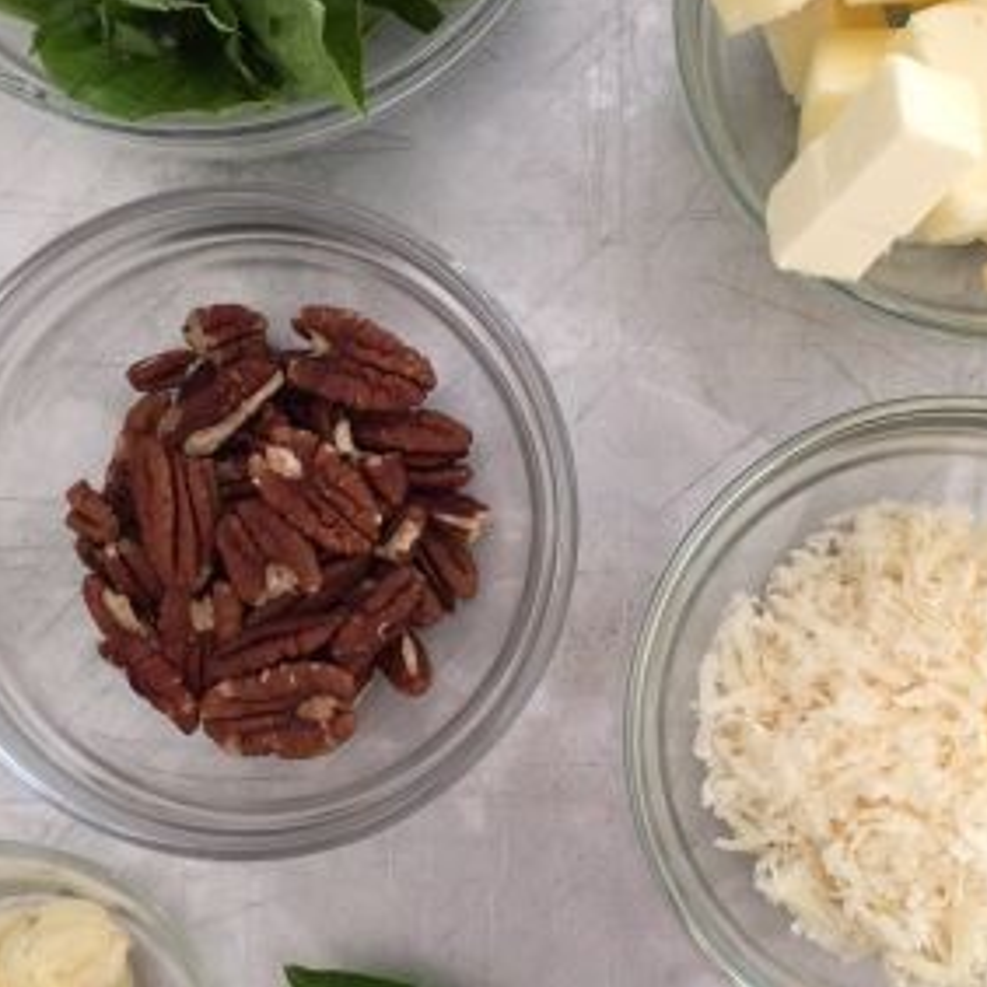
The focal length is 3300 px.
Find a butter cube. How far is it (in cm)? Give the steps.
Location: (873, 169)
Endpoints: (782, 267), (960, 78)
Size in the image = sqrt((960 - 782)**2 + (267 - 78)**2) = 260 px
Actual size ~ 4.4 cm
Distance = focal length * actual size / size in the image = 3300 * 4.4 / 260 = 55.8 cm
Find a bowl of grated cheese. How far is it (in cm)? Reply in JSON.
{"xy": [964, 743], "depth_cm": 59.6}
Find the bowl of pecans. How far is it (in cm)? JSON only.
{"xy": [243, 523], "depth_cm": 62.5}
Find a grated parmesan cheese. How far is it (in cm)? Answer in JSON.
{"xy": [943, 743], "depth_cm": 59.6}
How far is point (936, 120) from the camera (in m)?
0.550
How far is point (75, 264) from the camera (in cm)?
64.7
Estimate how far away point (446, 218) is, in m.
0.647
